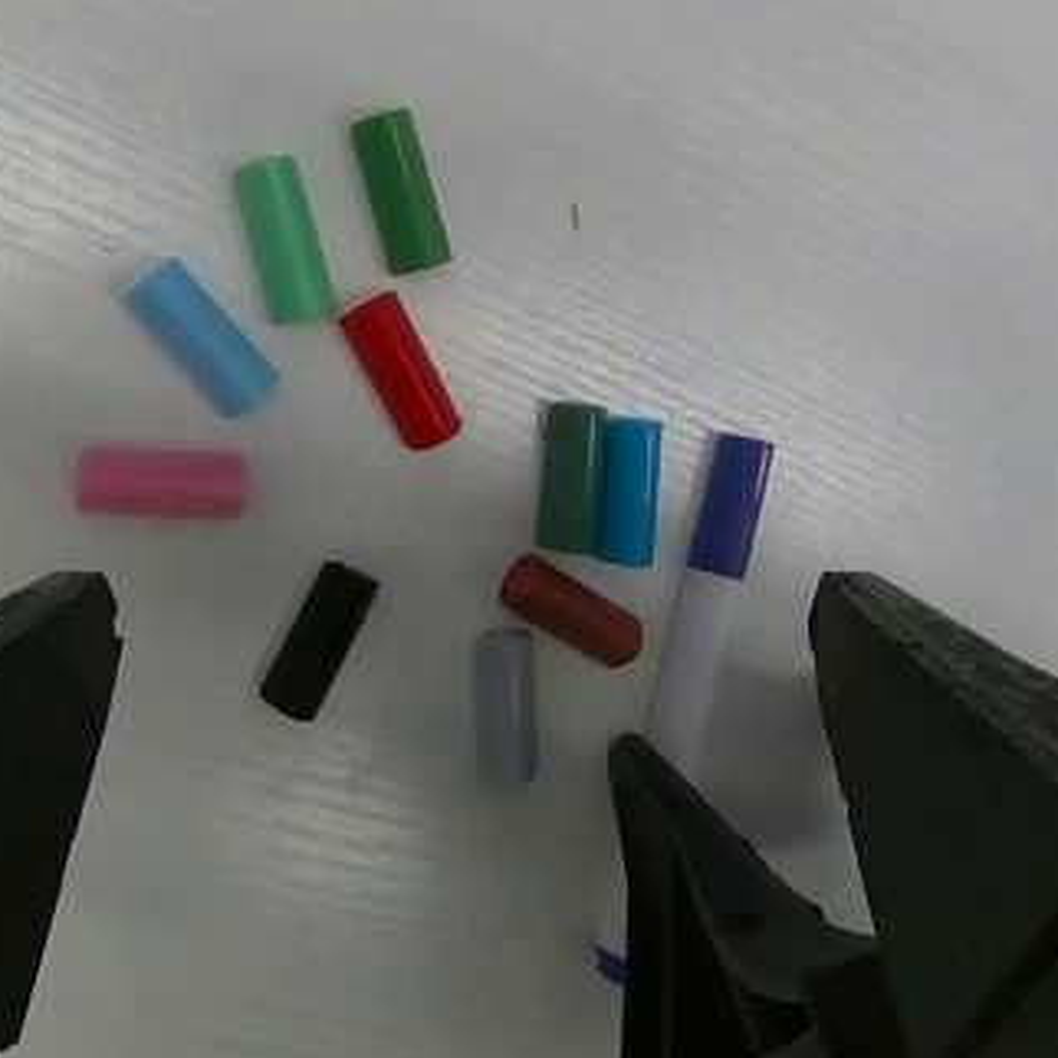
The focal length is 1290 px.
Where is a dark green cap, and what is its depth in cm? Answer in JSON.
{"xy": [389, 152], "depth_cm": 23.9}
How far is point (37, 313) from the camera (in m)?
0.231
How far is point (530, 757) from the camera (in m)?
0.269
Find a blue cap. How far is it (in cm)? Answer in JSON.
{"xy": [740, 458], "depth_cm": 27.3}
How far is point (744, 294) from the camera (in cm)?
27.5
